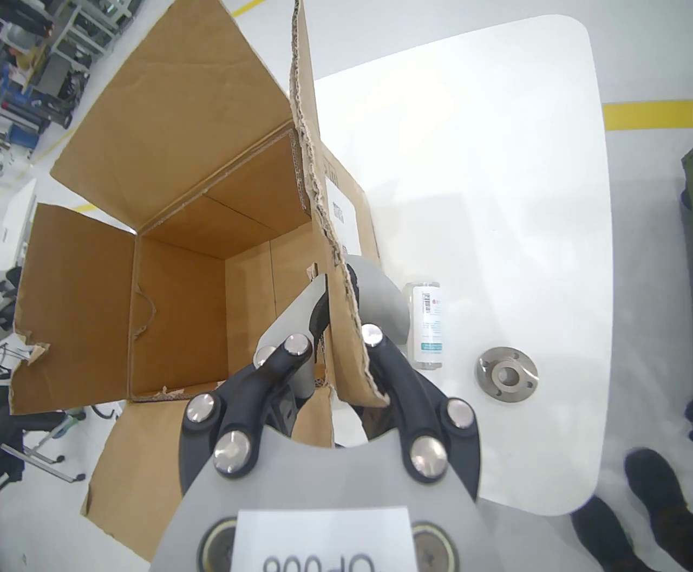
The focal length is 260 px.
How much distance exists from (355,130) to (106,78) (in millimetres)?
4646

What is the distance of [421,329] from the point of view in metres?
0.282

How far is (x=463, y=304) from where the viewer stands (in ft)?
0.979

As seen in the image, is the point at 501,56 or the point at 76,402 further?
the point at 501,56

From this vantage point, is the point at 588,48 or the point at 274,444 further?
the point at 588,48

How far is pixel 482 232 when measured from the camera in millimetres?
300

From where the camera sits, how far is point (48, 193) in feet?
11.014

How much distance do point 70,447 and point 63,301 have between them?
2720 mm

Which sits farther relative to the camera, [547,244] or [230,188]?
[230,188]

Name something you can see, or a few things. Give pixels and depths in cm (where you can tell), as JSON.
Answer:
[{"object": "small white bottle", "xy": [427, 324], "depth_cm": 28.1}, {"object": "ring", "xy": [505, 373]}, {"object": "box", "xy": [178, 304], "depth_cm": 40.5}]

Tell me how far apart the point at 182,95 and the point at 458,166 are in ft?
1.044

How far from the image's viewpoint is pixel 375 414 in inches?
3.30

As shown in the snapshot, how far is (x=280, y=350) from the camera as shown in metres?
0.086

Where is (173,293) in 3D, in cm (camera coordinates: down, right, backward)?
(2.6, -25.0, -40.2)

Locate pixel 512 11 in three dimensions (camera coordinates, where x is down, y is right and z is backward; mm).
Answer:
(-1064, 720, -911)

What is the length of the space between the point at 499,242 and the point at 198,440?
12.91 inches

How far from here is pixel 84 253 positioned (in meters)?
0.311

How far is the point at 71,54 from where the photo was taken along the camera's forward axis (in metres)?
3.180
